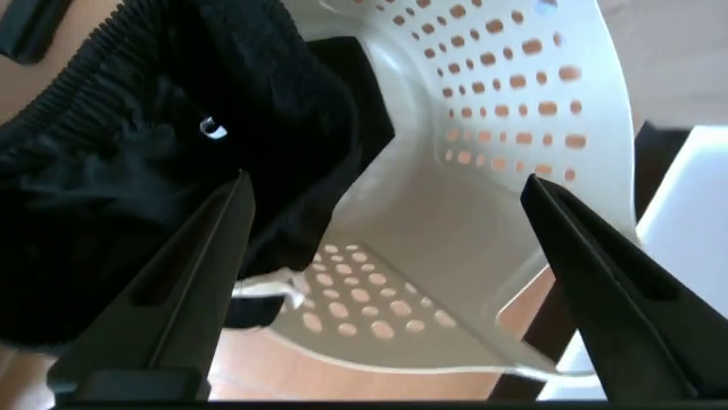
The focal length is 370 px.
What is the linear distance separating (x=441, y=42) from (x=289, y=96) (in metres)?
0.351

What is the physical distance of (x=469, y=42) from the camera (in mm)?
454

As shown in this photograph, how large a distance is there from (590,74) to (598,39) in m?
0.033

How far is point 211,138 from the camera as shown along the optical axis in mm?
212

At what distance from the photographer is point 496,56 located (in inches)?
17.21

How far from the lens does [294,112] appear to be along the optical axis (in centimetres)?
20.7

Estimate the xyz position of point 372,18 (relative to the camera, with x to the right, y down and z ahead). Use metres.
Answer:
(0.012, -0.248, 0.487)

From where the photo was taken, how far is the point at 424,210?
1.654ft

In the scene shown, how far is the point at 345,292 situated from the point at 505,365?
0.154 m

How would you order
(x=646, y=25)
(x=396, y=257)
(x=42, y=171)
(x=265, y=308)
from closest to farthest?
(x=42, y=171), (x=265, y=308), (x=396, y=257), (x=646, y=25)

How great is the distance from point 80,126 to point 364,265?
11.82 inches

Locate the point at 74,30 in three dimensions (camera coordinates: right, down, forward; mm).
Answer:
(-353, -214, 442)

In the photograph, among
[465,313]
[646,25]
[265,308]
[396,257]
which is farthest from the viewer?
[646,25]

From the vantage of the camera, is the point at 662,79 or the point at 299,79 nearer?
the point at 299,79

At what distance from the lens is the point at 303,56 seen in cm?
19.4

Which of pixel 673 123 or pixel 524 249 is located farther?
pixel 673 123

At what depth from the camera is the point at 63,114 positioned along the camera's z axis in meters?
0.171

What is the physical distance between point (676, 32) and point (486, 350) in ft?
2.074

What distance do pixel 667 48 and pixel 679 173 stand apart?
0.236 metres

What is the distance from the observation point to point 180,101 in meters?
0.200

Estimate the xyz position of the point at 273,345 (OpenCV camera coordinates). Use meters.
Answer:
(-0.148, 0.230, 0.601)

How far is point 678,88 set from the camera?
68.4 cm
